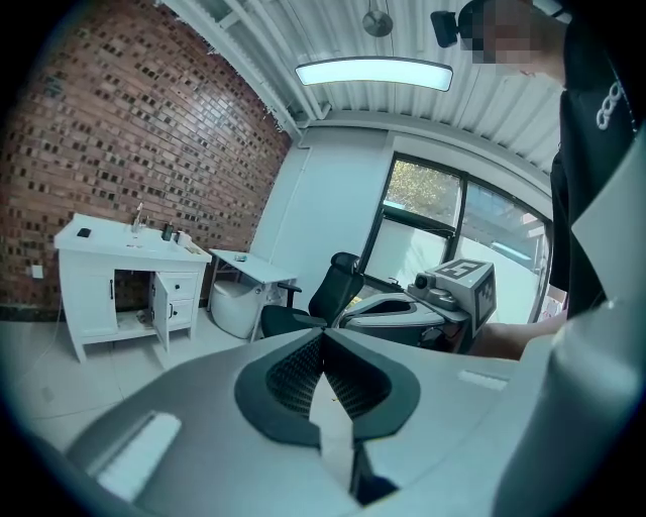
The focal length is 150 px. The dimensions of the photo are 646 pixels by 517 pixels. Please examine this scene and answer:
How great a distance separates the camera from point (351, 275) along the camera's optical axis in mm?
1217

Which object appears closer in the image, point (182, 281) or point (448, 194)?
point (182, 281)

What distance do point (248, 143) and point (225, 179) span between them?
19.18 inches

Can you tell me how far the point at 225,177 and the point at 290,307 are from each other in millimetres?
1486

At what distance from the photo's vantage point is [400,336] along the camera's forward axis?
0.394 ft

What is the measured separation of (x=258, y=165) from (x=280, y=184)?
385mm

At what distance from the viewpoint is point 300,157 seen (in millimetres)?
1856

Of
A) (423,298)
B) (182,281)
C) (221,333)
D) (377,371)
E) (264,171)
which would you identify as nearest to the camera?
(377,371)

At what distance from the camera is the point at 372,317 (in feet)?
0.41

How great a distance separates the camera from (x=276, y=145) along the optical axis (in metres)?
1.70

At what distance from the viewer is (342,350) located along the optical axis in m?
0.08

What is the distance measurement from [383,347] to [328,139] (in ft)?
7.64

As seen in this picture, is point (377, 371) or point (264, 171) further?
point (264, 171)

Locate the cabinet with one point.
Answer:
(119,283)

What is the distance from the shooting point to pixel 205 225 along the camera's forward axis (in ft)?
4.28

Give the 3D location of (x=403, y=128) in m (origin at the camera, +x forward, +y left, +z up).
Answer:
(1.328, -0.911, 1.477)

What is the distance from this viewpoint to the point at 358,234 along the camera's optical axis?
61.38 inches

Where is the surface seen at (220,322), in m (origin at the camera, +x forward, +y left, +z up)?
(1.327, 1.060, -0.673)
